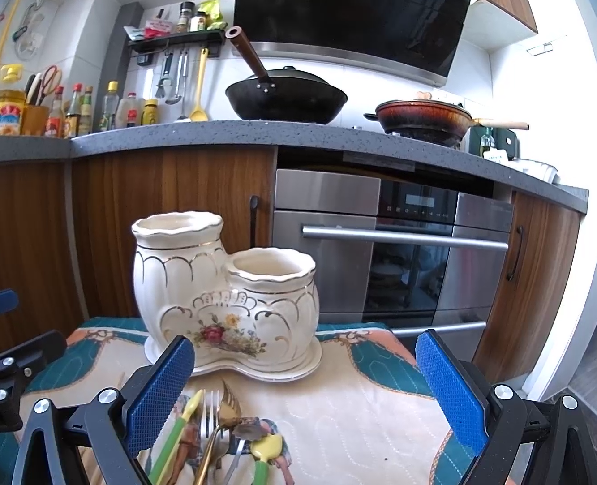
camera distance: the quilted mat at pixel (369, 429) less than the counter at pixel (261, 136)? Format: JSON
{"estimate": true}
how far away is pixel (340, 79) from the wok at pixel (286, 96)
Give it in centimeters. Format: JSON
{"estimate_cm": 48.4}
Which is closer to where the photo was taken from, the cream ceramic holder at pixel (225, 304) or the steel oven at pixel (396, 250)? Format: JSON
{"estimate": "cream ceramic holder"}
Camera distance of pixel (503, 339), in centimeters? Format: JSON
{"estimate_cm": 64.4}
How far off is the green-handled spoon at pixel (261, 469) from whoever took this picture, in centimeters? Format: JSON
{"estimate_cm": 14.5}
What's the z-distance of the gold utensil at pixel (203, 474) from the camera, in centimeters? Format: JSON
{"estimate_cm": 13.0}
